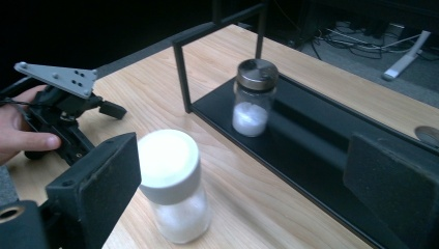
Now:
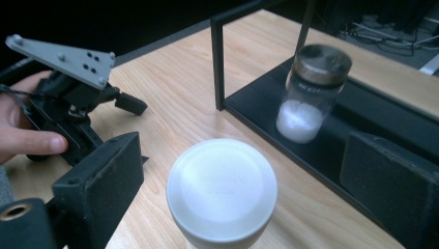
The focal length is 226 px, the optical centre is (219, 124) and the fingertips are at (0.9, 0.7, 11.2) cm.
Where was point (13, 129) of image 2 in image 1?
[17, 131]
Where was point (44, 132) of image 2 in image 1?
[41, 133]
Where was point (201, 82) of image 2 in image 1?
[173, 89]
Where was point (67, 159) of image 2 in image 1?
[61, 154]
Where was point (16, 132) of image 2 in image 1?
[19, 133]
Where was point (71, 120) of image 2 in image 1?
[63, 124]
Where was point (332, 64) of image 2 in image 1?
[263, 75]
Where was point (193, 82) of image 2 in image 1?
[166, 90]
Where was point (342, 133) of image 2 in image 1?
[284, 127]
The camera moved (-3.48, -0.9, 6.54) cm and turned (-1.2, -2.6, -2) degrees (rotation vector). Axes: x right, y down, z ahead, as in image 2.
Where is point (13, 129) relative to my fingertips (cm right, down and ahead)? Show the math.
In image 1: (17, 131)
Lens distortion: small
Corrected for the turn = (17, 131) rotated by (1.2, 2.6, 2) degrees = (35, 119)
Shift in x = 35 − 13 = 22 px
Pixels from centre = 35 − 219 = -184 px
Depth = (focal length × move right − pixels from centre × move ahead) / shift = (226 × (-3.48) − (-184) × 6.54) / 22 = (-786.48 − (-1203.36)) / 22 = 416.88 / 22 = 18.9 cm
Right of the camera ≈ -17.4 cm
Down from the camera ≈ 0.4 cm
Offset = (right, down, depth) − fingertips = (-17.4, 0.4, 18.9) − (0.9, 0.7, 11.2) = (-18.3, -0.3, 7.7) cm
Would the fingertips close on that exact spot? no
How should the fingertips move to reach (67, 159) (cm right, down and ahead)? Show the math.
In image 1: (61, 154)
Lens distortion: small
Corrected for the turn = (61, 154) rotated by (1.2, 2.6, 2) degrees = (75, 143)
Shift in y = 143 − 159 = -16 px
Pixels from centre = 143 − 124 = 19 px
Depth = (focal length × move down − pixels from centre × move ahead) / shift = (226 × (-0.9) − 19 × 6.54) / (-16) = (-203.4 − 124.26) / (-16) = -327.66 / (-16) = 20.5 cm
Right of the camera = (x − centre x) × depth / focal length = (67 − 219) × 20.5 / 226 = -13.8 cm
Down from the camera = (y − centre y) × depth / focal length = (159 − 124) × 20.5 / 226 = 3.2 cm
Offset = (right, down, depth) − fingertips = (-13.8, 3.2, 20.5) − (0.9, 0.7, 11.2) = (-14.7, 2.5, 9.3) cm
Would the fingertips close on that exact spot? no
